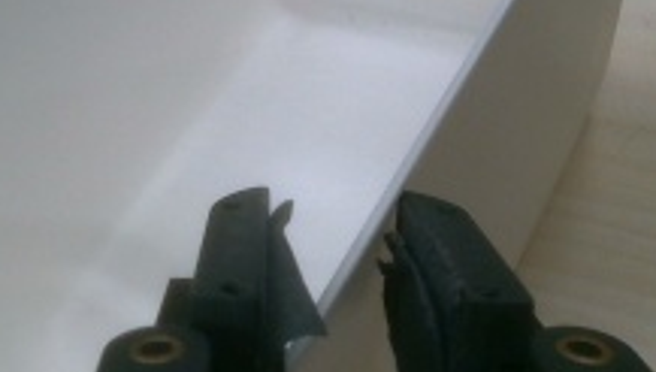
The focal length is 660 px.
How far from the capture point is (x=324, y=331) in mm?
85

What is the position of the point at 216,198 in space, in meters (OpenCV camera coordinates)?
(-0.049, 0.005, 0.280)

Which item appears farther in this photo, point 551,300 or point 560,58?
point 551,300

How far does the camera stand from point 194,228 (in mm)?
273

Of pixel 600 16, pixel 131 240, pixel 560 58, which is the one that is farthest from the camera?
pixel 131 240

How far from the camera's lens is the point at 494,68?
136mm

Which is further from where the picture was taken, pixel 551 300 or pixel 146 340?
pixel 551 300

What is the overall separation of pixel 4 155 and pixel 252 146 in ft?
0.336

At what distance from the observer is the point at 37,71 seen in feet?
0.807

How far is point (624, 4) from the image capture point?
0.303m

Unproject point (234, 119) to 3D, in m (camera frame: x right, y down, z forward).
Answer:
(-0.044, -0.030, 0.300)

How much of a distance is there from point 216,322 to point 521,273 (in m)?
0.191

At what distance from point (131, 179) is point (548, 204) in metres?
0.173

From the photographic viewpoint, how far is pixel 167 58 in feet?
0.948

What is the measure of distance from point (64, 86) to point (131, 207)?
59mm

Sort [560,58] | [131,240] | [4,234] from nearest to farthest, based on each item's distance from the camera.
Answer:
[560,58]
[4,234]
[131,240]

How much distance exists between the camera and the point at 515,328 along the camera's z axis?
7.3 cm

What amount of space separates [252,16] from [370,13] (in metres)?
0.057

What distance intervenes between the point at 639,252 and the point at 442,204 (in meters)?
0.173

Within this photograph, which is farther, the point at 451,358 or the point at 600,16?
the point at 600,16

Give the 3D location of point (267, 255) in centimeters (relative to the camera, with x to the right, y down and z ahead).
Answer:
(-0.8, 0.9, 8.6)

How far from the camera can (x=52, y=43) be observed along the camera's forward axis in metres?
0.248

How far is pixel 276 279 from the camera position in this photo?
0.086 metres
